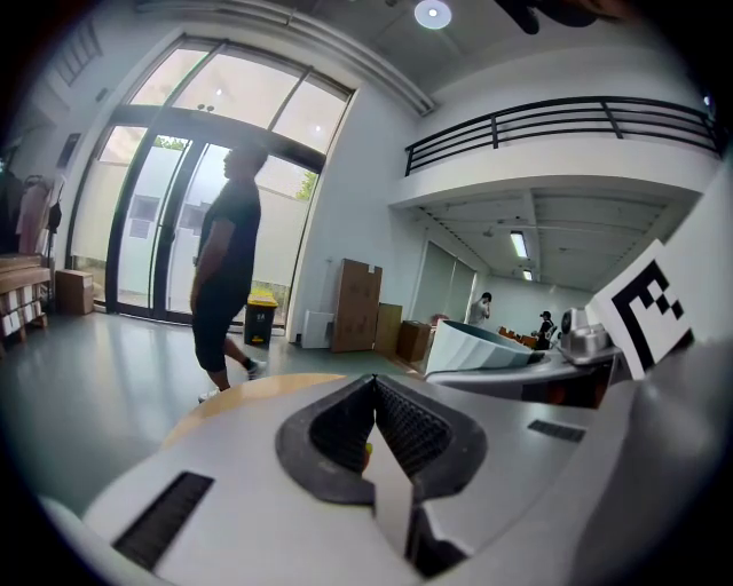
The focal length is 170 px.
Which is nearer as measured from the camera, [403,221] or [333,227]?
[333,227]

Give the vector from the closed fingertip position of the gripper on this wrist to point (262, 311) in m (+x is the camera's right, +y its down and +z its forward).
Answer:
(-1.197, 0.167, 1.669)

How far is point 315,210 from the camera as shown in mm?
2059

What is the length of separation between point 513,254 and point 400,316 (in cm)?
343.1

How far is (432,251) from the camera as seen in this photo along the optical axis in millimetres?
3762

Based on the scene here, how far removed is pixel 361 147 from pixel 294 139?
1.00 meters

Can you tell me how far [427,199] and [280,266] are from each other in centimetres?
225.1

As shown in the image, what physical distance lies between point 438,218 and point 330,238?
226.7 cm

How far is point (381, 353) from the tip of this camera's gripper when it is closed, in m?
2.88

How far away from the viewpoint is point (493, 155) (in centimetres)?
136.3

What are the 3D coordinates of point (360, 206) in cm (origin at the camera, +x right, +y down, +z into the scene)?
(-11.3, -128.5, 241.6)

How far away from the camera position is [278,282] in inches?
86.31

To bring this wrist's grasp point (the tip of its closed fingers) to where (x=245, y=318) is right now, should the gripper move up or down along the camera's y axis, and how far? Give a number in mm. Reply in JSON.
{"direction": "down", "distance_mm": 241}

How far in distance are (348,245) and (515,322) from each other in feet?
20.42

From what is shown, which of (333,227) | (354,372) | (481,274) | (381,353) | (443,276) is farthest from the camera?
(481,274)

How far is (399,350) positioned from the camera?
317.8cm

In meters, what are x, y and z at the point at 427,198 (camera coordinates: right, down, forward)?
(0.843, -1.326, 2.185)

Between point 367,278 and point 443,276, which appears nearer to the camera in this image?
point 367,278

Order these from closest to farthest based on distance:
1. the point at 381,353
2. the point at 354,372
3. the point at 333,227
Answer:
1. the point at 354,372
2. the point at 333,227
3. the point at 381,353

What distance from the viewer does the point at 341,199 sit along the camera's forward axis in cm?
222.9

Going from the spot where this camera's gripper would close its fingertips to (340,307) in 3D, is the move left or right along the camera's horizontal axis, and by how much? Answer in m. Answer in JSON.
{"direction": "left", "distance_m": 0.355}

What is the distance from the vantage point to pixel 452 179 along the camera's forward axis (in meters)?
1.78

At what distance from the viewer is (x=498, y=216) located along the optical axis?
7.684 ft

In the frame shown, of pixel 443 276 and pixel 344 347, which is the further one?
pixel 443 276

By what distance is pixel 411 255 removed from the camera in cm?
323.9

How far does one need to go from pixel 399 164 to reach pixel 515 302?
19.151 feet

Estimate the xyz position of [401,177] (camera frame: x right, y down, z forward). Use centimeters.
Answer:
(60.7, -207.4, 275.7)
